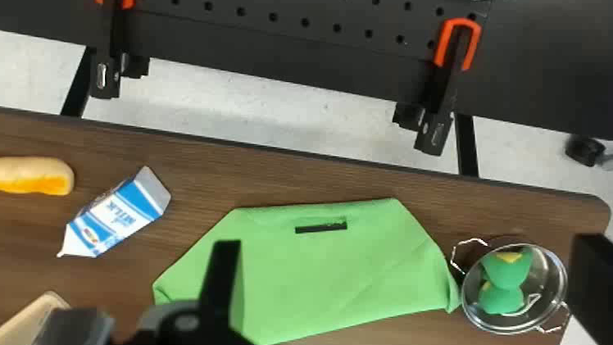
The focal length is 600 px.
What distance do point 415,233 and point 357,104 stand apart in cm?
68.0

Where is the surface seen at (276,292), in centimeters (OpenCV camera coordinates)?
(-2.9, 11.7, 58.1)

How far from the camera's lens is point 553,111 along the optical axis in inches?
20.78

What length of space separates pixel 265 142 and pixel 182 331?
3.720 ft

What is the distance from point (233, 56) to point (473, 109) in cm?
21.1

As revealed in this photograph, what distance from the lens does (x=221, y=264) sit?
0.14m

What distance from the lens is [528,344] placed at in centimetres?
61.5

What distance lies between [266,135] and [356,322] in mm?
699

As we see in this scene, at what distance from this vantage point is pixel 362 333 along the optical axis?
61.0 cm

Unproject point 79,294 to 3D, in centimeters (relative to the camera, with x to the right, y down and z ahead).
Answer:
(-22.6, 12.2, 59.4)

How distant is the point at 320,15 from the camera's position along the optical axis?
1.606 feet

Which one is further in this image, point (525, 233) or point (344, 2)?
point (525, 233)

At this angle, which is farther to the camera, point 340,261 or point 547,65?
point 340,261

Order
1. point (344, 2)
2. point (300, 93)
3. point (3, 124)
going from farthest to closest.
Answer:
point (300, 93) → point (3, 124) → point (344, 2)

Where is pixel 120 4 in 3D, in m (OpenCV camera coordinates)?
(-0.143, -0.129, 0.467)

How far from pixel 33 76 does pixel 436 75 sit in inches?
37.90

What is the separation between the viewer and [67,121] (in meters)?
0.53

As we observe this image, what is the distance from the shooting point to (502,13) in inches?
19.57

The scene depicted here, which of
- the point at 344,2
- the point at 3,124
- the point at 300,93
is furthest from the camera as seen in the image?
the point at 300,93

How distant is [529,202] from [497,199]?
0.03 m

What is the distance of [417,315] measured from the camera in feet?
1.98

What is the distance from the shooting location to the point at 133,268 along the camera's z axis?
1.915ft

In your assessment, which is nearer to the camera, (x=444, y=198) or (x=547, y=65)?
(x=547, y=65)
